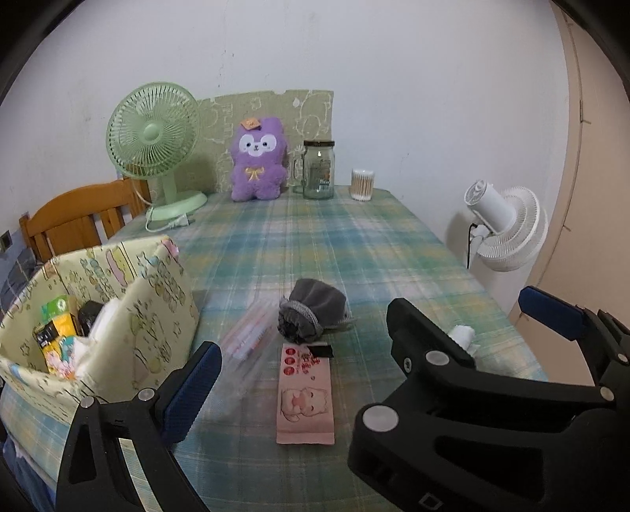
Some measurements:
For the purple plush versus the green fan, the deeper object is the purple plush.
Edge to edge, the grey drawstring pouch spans 6.3 centimetres.
